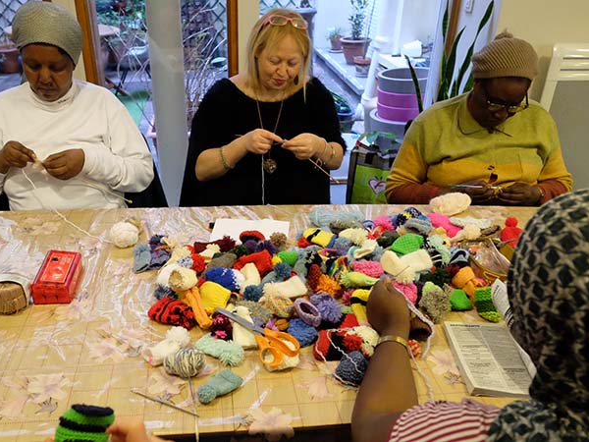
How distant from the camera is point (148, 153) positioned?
1.84 metres

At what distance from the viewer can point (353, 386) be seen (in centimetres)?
103

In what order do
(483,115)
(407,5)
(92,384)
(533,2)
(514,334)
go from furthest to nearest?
(407,5)
(533,2)
(483,115)
(92,384)
(514,334)

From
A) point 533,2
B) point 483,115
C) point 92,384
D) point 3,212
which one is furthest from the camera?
point 533,2

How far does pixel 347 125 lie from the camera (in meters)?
3.59

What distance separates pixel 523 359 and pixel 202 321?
2.31ft

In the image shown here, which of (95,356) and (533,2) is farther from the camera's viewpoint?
(533,2)

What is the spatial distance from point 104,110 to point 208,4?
120cm

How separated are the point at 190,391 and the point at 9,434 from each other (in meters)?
0.33

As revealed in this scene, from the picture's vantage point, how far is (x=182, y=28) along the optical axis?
104 inches

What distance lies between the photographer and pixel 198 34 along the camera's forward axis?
2725 millimetres

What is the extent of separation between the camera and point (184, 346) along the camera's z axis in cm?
109

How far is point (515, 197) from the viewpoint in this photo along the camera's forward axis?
1854 mm

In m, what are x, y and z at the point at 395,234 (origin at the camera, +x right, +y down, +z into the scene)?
(0.29, 0.04, 1.48)

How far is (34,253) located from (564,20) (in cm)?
264

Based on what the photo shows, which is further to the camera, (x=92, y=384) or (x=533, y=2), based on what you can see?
(x=533, y=2)

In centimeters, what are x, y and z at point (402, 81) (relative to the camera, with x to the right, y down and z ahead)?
(64, -84, 306)

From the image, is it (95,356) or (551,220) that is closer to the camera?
(551,220)

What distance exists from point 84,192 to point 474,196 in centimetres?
139

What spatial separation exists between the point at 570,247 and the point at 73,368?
0.93 m

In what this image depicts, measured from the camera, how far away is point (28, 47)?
1539 millimetres

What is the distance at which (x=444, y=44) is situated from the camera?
2897 mm

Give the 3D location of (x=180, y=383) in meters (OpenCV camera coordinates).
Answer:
(-0.23, 0.33, 1.01)
